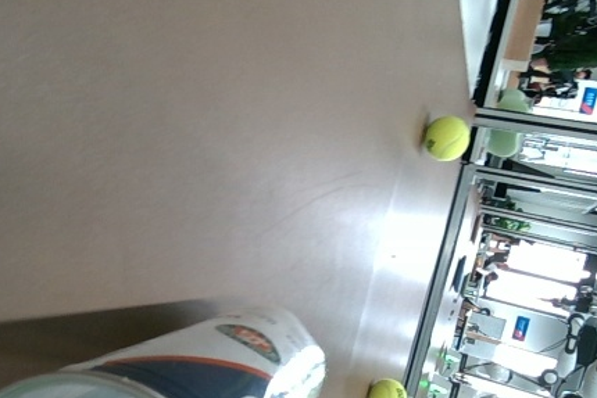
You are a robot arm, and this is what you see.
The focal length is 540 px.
Input: To move the tennis ball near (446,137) toward the middle of the image, do I slide it right or left?
Output: left
Input: When adding a border on one side to centre the tennis ball, which side gets the border, right or left?
Output: right
